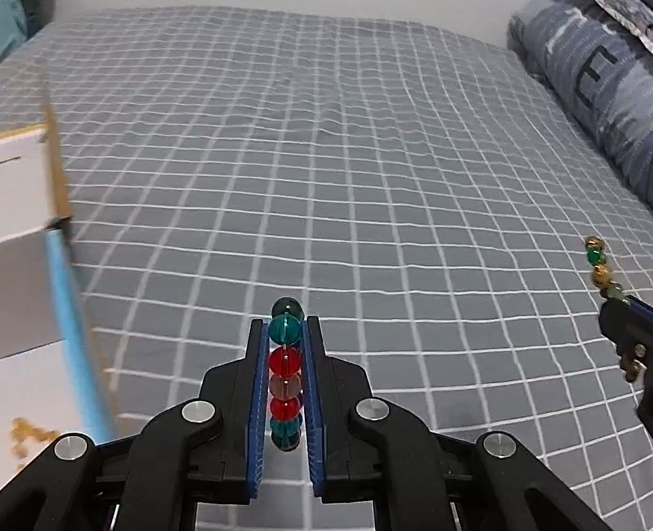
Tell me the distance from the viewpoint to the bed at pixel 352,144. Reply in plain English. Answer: 0.621 meters.
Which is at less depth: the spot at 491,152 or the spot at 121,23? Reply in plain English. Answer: Closer: the spot at 491,152
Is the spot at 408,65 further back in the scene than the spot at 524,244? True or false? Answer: True.
